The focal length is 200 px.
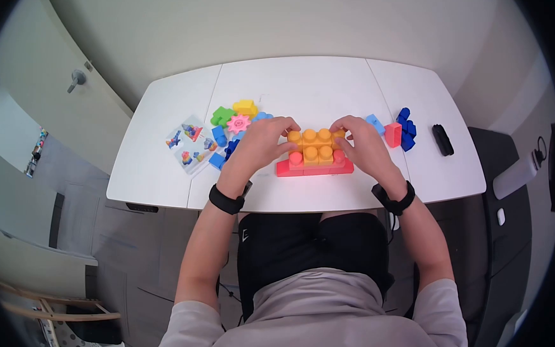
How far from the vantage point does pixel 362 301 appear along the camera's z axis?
318 millimetres

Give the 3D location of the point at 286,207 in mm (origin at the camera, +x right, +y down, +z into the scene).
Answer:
(22, 86, 493)

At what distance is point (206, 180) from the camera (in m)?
0.507

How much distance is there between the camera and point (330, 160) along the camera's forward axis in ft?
1.364

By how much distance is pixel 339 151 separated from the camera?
1.360ft

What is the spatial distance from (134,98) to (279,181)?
0.838 meters

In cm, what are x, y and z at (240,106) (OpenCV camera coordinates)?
(-9.8, -18.1, 50.3)

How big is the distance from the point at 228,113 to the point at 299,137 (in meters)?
0.259

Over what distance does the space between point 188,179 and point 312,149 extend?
1.152 ft

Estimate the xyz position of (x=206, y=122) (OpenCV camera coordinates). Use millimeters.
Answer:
(-227, -163, 583)

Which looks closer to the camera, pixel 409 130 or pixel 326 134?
pixel 326 134

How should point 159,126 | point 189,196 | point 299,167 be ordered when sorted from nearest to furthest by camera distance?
point 299,167
point 189,196
point 159,126

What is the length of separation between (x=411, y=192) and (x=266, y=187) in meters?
0.333

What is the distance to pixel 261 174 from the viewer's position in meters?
0.492

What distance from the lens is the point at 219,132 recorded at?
53.0cm

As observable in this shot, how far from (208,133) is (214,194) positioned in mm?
289

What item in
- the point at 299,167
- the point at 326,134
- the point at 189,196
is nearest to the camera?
the point at 326,134

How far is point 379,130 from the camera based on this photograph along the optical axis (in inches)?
19.15

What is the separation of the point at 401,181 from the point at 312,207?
24.5 centimetres

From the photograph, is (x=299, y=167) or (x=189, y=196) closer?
(x=299, y=167)

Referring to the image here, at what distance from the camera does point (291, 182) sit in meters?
0.485

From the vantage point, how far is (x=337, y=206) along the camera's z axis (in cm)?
49.4
